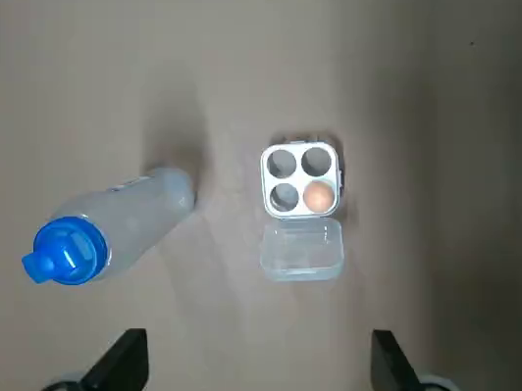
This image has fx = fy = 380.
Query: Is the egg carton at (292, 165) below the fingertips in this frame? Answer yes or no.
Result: No
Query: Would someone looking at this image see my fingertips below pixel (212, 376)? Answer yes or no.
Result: No
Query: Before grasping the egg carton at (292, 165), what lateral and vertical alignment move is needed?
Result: Right by 1.6 centimeters / up by 6.8 centimeters
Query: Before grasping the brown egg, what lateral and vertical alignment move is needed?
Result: Right by 5.0 centimeters / up by 2.6 centimeters
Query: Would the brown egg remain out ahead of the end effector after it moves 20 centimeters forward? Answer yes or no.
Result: Yes
